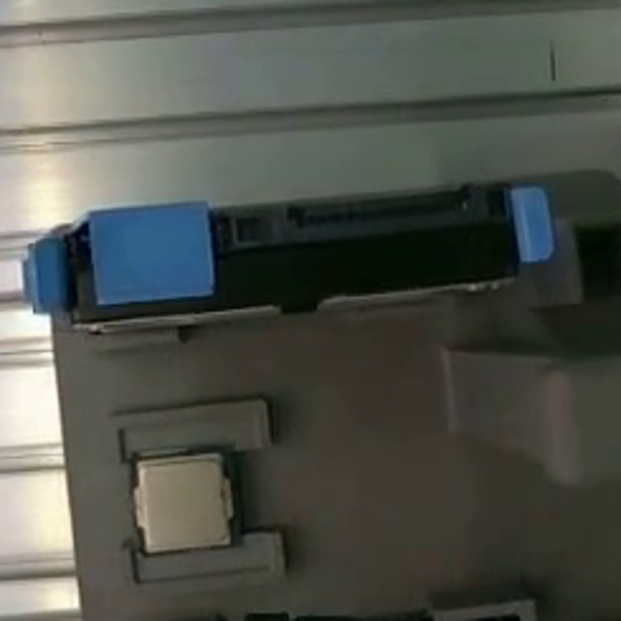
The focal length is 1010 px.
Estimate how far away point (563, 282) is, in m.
0.341
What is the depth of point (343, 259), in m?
0.224
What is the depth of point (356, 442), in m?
0.369
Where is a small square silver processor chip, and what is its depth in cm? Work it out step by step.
Pixel: (181, 492)
Edges: (134, 507), (230, 498)
Apparent size = √((230 − 134)² + (507 − 498)²) = 96 px
Actual size ≈ 3.4 cm
Depth = focal length × actual size / apparent size = 1010 × 3.4 / 96 = 35.8 cm
